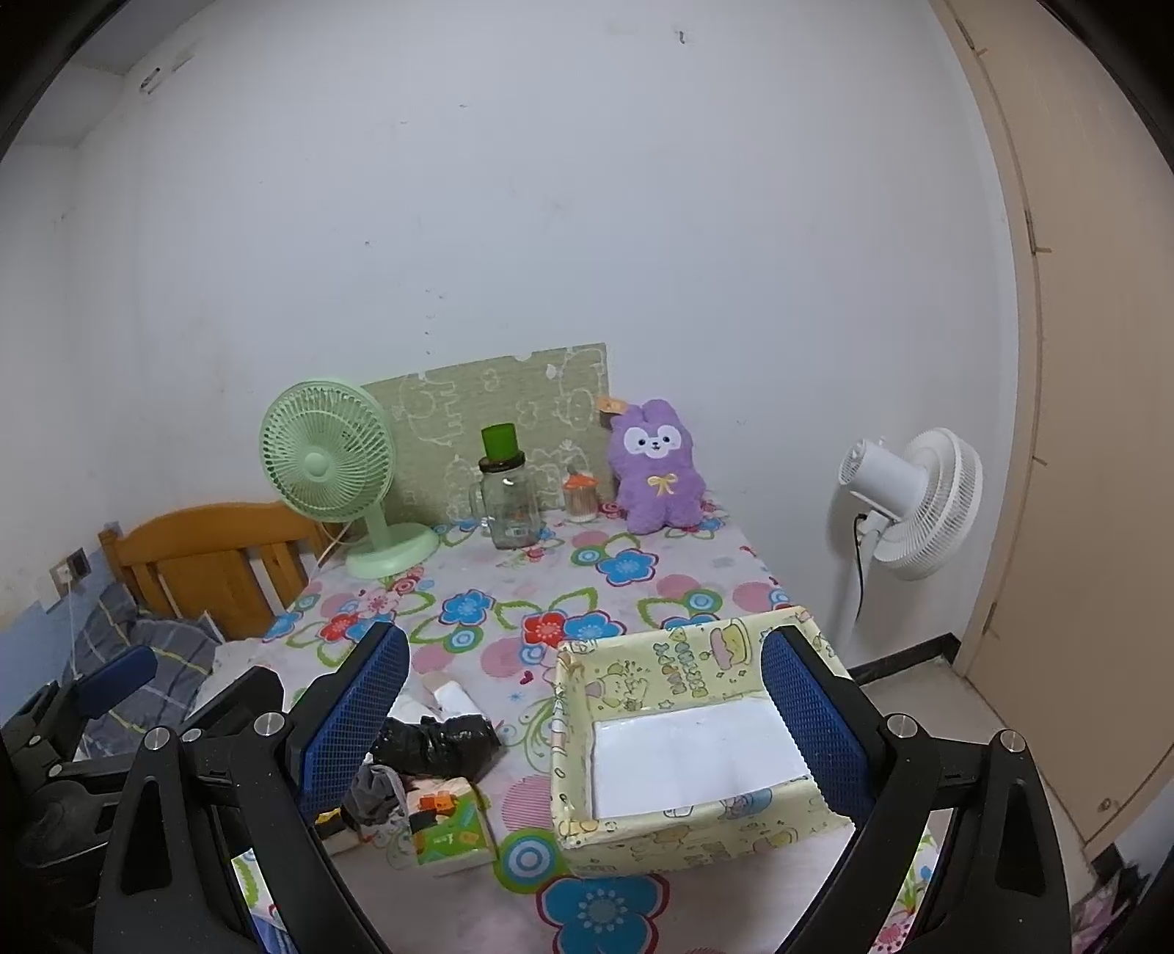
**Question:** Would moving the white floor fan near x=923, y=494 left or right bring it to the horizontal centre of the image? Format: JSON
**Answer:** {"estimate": "left"}

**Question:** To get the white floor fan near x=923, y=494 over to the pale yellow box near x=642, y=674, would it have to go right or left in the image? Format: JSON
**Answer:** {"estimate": "left"}

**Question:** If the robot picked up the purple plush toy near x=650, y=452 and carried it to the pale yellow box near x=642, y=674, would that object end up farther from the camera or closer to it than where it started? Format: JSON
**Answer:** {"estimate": "closer"}

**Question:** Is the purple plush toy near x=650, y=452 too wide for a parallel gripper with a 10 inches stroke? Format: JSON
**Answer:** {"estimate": false}

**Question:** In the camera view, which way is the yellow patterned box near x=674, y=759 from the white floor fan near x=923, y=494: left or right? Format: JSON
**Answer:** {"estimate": "left"}

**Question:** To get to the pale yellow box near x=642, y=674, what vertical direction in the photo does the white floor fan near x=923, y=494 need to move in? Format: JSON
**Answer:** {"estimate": "down"}

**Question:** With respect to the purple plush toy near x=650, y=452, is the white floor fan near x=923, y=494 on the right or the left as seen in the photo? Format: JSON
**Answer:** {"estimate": "right"}

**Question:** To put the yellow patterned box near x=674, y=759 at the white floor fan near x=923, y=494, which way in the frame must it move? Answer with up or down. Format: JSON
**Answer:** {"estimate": "up"}

